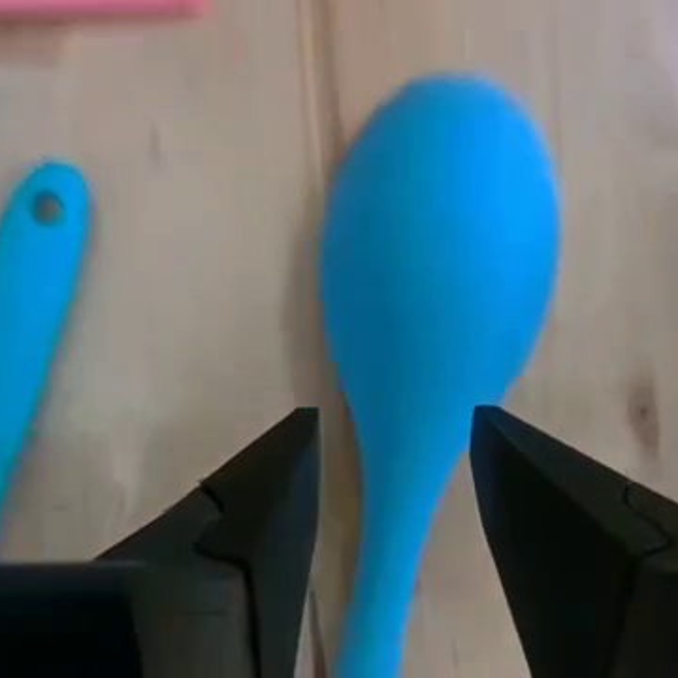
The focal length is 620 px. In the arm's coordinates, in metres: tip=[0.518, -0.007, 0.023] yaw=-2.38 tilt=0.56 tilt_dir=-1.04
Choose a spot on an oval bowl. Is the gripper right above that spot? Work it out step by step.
Oval bowl: pixel (434, 264)
Spot straight below the gripper: (391, 443)
Offset right in the image ≈ 0.010 m
Offset up in the image ≈ 0.038 m
Image right, in the arm's axes = (cos(yaw), sin(yaw)) = (cos(-2.38), sin(-2.38)) = (-0.724, -0.690)
Image up, in the arm's axes = (-sin(yaw), cos(yaw)) = (0.690, -0.724)
Move = offset right × image right + offset up × image up = 0.010 × (-0.724, -0.690) + 0.038 × (0.690, -0.724) = (0.019, -0.034) m
New position = tip + move = (0.518, -0.007) + (0.019, -0.034) = (0.537, -0.041) m
Length of the move = √(0.019² + (-0.034)²) = 0.039 m
Lined up (within 0.02 m)? 0.039 ≥ 0.02, so no
